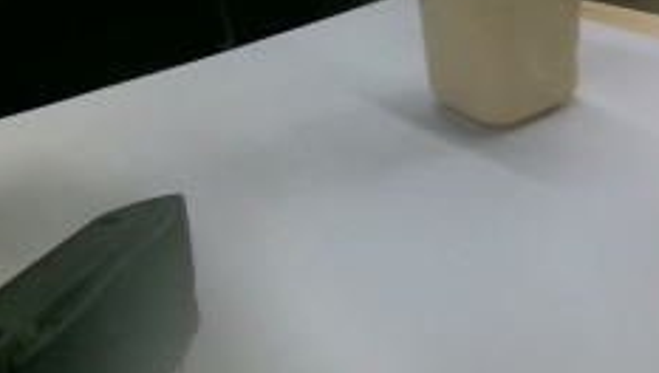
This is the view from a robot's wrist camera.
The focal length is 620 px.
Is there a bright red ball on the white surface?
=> No, there is no red ball on the surface.
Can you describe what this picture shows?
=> It shows a pale tabletop against a black background, with a dark angular object in the lower left corner and the lower part of a cream-coloured, rounded-edged object near the top right.
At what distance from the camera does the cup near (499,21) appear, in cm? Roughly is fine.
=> Depth: 34cm.
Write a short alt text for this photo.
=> A blurry close view of a white surface with a cream container at the top and a dark grey-green object at the lower left.
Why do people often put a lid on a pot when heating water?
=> A lid keeps heat and steam in, so the water boils sooner.
